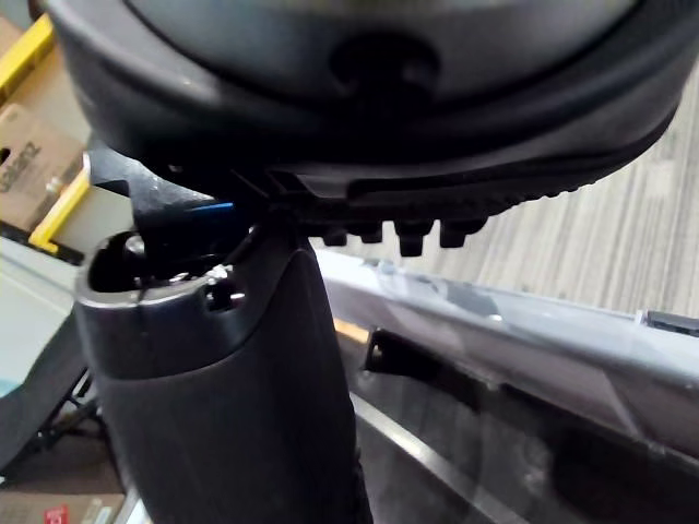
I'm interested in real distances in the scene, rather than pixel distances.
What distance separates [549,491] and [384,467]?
0.07m

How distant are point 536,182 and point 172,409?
0.257ft

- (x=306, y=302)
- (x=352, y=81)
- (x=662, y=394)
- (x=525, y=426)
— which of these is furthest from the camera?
(x=525, y=426)

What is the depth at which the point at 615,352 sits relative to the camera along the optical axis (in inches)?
3.86

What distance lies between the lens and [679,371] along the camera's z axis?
3.58 inches

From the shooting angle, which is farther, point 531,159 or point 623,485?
point 623,485

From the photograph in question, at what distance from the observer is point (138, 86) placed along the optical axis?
0.05m

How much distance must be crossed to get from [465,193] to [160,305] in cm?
6.1

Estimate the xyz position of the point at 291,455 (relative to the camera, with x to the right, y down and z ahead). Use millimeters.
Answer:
(-13, 38, 66)

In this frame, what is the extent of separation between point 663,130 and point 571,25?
3.5 centimetres

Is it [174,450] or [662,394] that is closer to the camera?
[174,450]

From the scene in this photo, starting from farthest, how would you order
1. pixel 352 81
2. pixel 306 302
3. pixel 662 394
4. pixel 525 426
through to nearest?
1. pixel 525 426
2. pixel 662 394
3. pixel 306 302
4. pixel 352 81

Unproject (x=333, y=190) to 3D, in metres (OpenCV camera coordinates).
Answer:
(-0.005, -0.016, 0.069)

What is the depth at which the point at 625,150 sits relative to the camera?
0.201 ft

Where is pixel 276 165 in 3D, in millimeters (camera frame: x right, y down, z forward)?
(-14, -18, 58)

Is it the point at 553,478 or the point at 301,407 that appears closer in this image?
the point at 301,407

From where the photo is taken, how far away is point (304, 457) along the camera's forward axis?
2.70 inches

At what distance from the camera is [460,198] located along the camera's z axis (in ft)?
0.24

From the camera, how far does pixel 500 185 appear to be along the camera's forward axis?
68 millimetres

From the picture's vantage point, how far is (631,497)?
109 millimetres

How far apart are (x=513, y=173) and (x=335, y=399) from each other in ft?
0.20

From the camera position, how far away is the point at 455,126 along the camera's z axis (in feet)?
0.18
